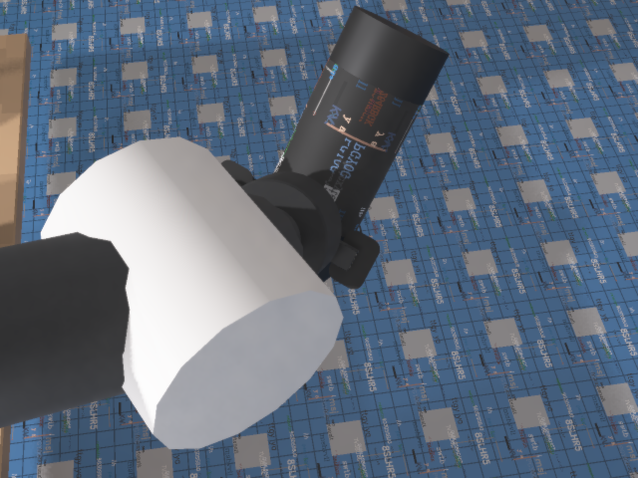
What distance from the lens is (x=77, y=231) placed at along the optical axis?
0.424 meters

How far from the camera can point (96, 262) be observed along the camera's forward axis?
0.403 metres

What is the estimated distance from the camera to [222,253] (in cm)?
40.0

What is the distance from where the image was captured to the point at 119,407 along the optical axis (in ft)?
5.440

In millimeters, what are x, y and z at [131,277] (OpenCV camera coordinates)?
(-85, 17, 401)

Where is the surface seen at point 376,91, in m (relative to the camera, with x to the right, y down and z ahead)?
(0.039, -0.101, 0.607)

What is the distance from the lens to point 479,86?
86.78 inches

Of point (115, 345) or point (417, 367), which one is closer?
point (115, 345)

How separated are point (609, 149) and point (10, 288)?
189.4 cm

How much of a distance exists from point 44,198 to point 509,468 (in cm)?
113.6

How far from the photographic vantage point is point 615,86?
7.261ft

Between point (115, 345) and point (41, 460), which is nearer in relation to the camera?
point (115, 345)

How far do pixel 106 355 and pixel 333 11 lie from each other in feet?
6.838

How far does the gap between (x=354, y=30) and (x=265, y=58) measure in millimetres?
1679

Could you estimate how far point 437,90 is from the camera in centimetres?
219.3

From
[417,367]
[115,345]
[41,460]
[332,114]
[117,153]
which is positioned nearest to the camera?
[115,345]

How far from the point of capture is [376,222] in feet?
6.353

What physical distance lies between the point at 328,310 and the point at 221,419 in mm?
77

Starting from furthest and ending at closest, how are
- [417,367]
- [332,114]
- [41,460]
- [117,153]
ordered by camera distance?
[417,367] → [41,460] → [332,114] → [117,153]

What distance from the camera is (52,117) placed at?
2.113 metres

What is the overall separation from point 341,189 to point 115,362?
0.883 feet

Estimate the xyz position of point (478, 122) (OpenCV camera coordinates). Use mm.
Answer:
(381, -279, 2126)

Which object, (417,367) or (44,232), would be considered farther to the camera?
(417,367)
